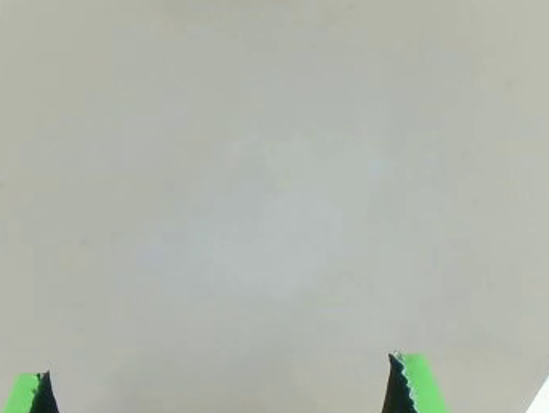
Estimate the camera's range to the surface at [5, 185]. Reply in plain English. In camera coordinates, the surface at [5, 185] has a depth of 40.5 centimeters.
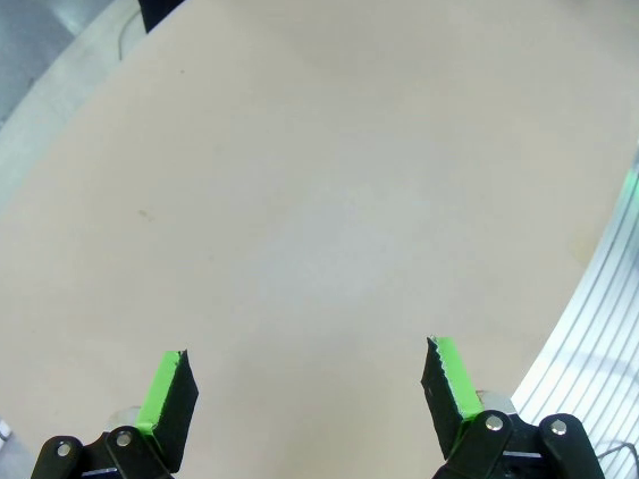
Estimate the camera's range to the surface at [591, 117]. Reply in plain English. In camera coordinates, the surface at [591, 117] has a depth of 45.6 centimeters.
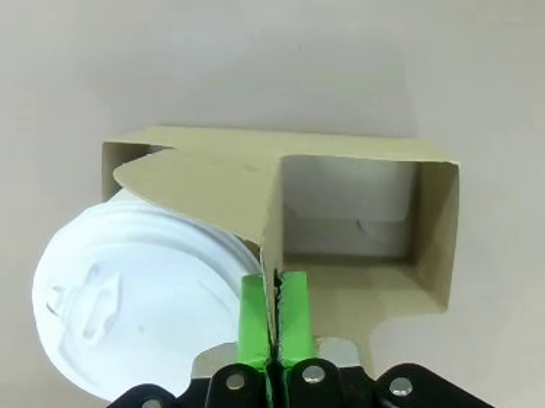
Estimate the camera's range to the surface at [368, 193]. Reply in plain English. In camera coordinates, the surface at [368, 193] has a depth of 34.6 centimeters.
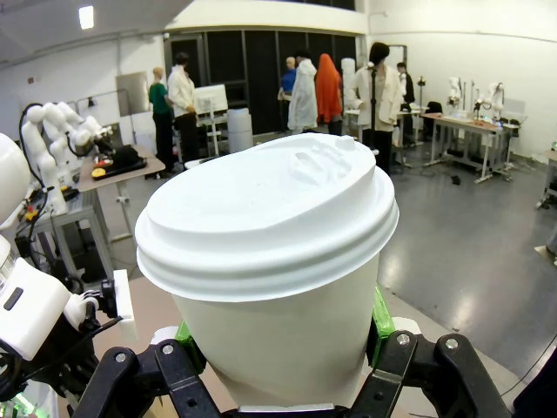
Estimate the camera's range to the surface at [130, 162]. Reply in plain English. In camera coordinates, the surface at [130, 162] has a depth of 195.2 centimeters.
